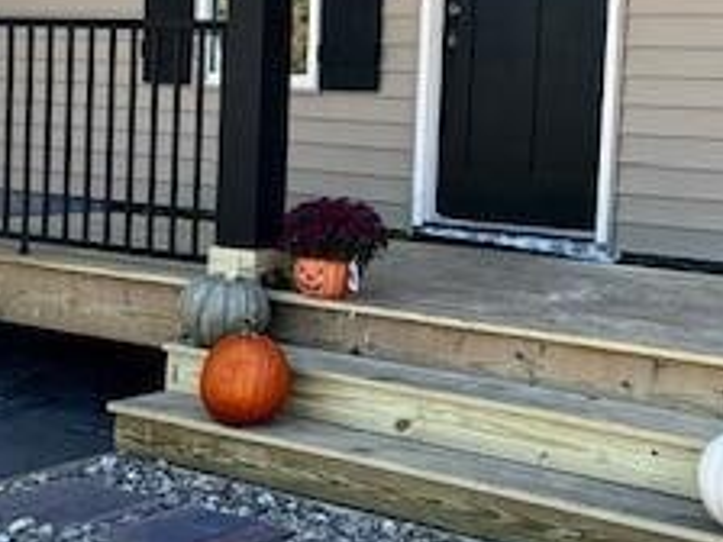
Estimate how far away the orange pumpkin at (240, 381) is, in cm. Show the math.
Edges: (245, 333), (245, 428)
True size: about 27.6 cm
Size in pixels = 428 - 333 = 95 px
Focal length: about 1390 px
Depth = focal length * true size / size in pixels = 1390 * 27.6 / 95 = 403.8 cm
